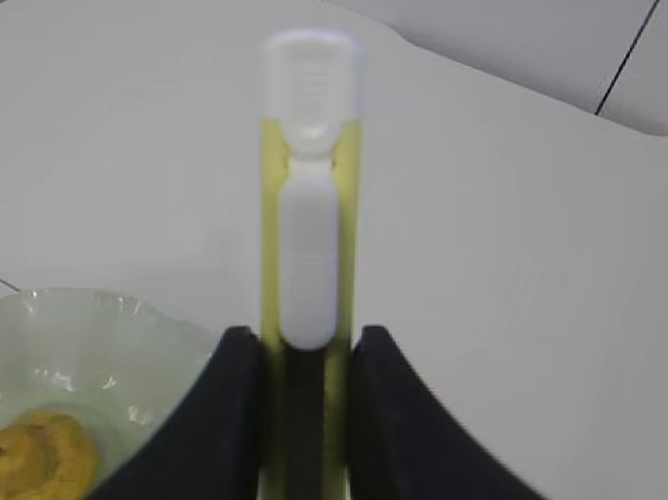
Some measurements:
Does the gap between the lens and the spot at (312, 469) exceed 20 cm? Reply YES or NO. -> NO.
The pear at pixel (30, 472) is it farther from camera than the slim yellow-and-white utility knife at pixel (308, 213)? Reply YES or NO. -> YES.
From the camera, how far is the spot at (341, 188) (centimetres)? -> Estimated at 10.0 cm.
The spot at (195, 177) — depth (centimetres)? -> Approximately 68.0 cm.
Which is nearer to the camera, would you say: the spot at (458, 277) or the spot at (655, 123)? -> The spot at (458, 277) is nearer.
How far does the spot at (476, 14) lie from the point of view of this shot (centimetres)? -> Depth: 86.5 cm.
